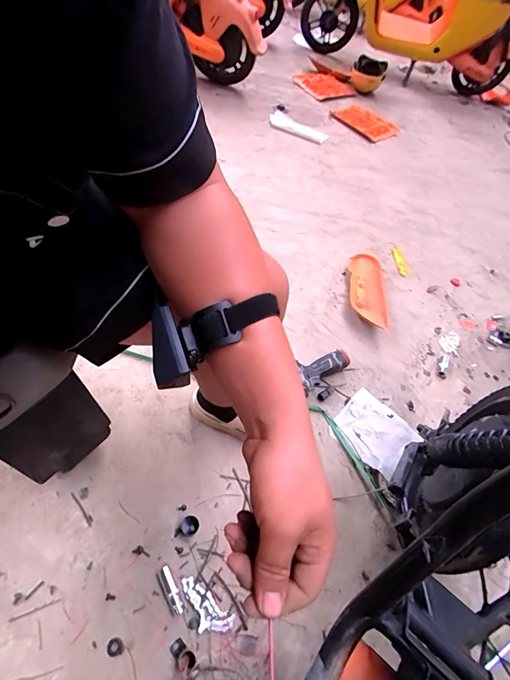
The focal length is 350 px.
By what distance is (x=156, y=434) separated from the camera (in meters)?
0.828

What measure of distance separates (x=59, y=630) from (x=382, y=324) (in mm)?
1039

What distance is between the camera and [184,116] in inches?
10.37

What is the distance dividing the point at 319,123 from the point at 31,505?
2103 mm

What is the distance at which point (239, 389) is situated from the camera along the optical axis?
0.292 meters

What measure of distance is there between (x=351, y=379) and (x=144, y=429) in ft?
1.905

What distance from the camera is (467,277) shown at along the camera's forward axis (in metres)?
1.469

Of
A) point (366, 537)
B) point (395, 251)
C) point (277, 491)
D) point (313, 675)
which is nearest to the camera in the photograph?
point (277, 491)

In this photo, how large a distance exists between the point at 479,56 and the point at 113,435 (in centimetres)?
270.3

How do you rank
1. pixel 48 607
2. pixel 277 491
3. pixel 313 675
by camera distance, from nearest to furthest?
pixel 277 491 → pixel 313 675 → pixel 48 607

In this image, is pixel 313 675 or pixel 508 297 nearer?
pixel 313 675

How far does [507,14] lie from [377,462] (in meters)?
2.232

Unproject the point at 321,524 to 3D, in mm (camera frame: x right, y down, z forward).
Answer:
(46, 129, 247)

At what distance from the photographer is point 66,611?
24.44 inches

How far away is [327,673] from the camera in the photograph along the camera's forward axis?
16.21 inches

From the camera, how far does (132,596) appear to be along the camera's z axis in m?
0.647

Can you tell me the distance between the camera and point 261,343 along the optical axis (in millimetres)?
292

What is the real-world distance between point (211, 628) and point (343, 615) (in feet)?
1.069

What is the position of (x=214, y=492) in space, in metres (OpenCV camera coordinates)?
(-0.090, 0.337, 0.780)

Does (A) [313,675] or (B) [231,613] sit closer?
(A) [313,675]

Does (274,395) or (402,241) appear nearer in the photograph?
(274,395)

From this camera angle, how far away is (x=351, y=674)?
460 millimetres

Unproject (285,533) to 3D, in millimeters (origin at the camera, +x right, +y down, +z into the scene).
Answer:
(21, 130, 238)
